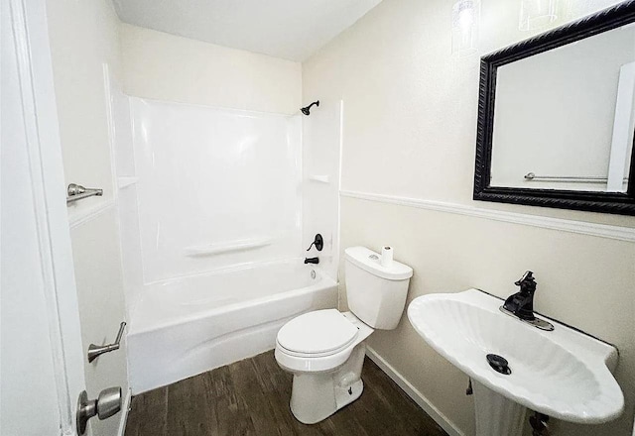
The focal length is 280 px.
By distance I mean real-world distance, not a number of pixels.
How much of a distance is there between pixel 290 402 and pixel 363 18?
2391 millimetres

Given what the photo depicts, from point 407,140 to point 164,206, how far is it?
6.25 feet

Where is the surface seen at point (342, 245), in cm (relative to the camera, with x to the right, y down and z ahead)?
(20, 21, 218)

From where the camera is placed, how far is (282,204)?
8.96ft

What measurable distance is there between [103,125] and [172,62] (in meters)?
1.06

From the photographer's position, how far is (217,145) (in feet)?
7.87

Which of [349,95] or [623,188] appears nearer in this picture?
[623,188]

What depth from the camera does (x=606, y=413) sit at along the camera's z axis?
2.06 feet

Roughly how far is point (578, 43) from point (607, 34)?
0.07 metres

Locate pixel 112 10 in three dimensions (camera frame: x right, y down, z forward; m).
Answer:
(-1.27, -1.29, 1.73)

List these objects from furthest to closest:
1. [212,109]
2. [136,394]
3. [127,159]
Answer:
[212,109] > [127,159] > [136,394]

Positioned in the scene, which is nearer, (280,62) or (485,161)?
(485,161)

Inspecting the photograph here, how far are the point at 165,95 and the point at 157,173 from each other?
0.60 metres

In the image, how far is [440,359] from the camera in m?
1.45

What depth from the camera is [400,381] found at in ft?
5.60

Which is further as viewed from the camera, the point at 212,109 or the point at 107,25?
the point at 212,109

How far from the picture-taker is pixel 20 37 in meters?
0.36

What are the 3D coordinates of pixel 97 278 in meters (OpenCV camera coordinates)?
(-0.87, 0.24, 1.11)

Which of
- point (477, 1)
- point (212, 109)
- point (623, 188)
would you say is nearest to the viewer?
point (623, 188)

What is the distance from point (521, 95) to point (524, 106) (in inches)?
1.8

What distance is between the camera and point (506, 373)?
931 millimetres

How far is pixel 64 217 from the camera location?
0.46m

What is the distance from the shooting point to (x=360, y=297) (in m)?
1.64
